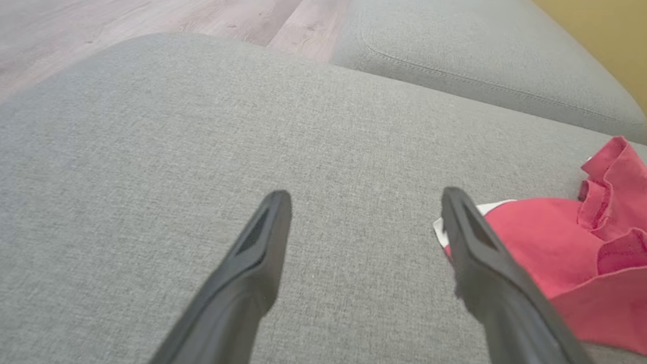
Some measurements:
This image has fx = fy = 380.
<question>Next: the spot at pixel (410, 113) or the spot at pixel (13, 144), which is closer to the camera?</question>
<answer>The spot at pixel (13, 144)</answer>
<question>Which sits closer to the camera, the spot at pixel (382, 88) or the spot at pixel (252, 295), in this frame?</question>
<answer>The spot at pixel (252, 295)</answer>
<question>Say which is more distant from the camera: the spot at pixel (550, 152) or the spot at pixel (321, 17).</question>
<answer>The spot at pixel (321, 17)</answer>
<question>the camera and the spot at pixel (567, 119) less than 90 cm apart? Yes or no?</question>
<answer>Yes</answer>
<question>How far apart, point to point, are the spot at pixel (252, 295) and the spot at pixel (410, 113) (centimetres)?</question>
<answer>30.3 cm</answer>
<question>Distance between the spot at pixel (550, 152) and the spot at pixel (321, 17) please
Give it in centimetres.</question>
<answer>147.5 cm</answer>
